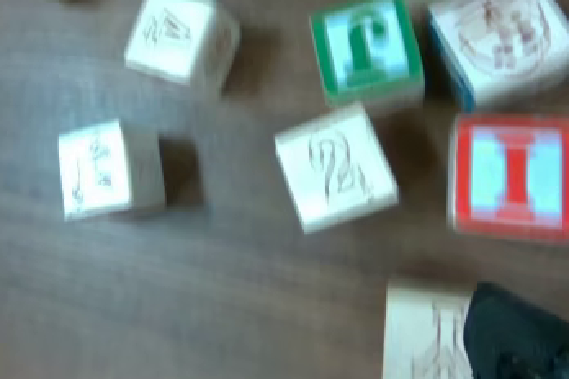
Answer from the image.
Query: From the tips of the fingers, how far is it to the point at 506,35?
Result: 118 millimeters
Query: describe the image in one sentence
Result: Several toy blocks, some plain with line drawings and others with green or red borders, are spread on a brown wood-look surface, with a dark gripper part at the lower right.
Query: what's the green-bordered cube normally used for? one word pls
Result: Play
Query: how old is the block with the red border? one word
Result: Unknown
